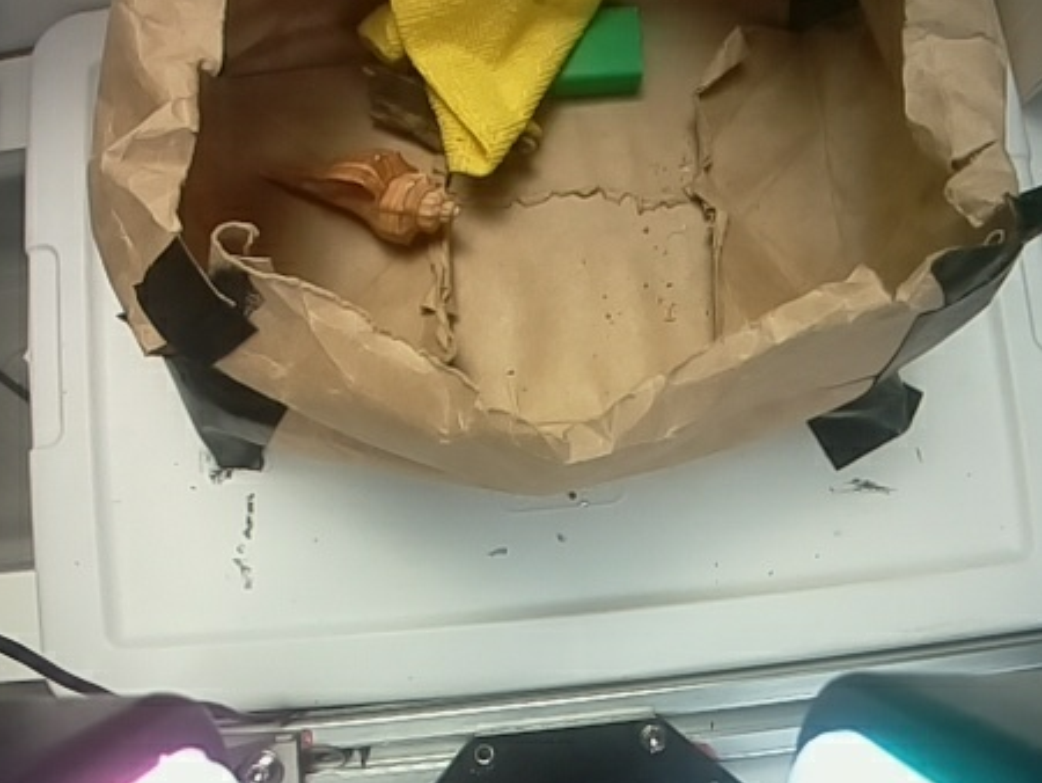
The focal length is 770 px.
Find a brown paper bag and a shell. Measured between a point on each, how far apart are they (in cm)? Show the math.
Brown paper bag: at (721, 251), depth: about 29.6 cm
Shell: at (376, 186), depth: about 27.3 cm
Offset in the image plane: about 13.2 cm
Depth offset = 29.6 - 27.3 = 2.3 cm
Distance = sqrt(offset in the image plane^2 + depth offset^2) = sqrt(13.2^2 + 2.3^2) = 13.4 cm
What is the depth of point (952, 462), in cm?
28.8
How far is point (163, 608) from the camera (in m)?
0.29
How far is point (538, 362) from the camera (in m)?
0.30
